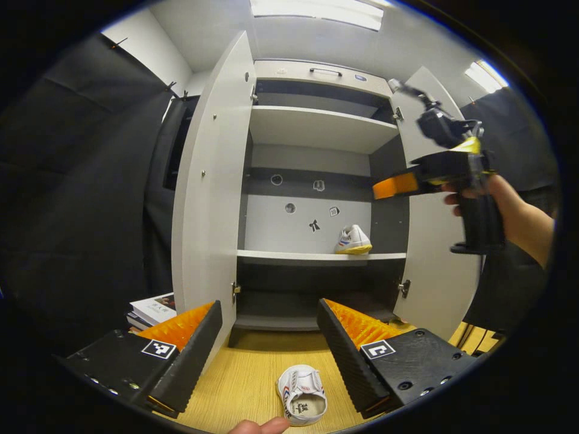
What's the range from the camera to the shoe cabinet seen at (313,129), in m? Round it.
about 0.57m
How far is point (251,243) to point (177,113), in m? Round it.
about 0.98m
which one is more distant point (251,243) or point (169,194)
point (169,194)
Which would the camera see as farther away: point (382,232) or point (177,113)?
point (177,113)
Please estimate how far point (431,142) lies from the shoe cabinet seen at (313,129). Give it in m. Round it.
about 0.37m
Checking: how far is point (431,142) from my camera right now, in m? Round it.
about 0.35m
